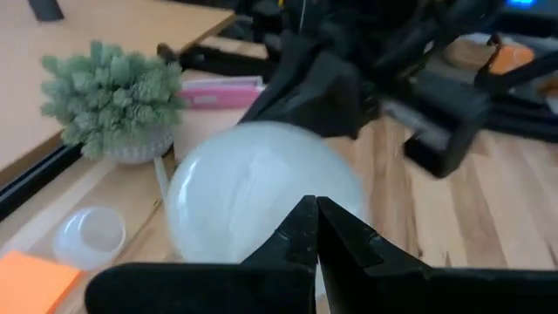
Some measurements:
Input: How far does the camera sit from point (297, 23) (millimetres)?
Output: about 201 millimetres
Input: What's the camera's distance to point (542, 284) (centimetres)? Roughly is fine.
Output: about 3 centimetres
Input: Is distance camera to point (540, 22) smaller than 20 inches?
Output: no
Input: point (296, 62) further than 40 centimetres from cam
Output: no
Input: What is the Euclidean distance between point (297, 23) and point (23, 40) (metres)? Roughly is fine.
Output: about 0.77 metres
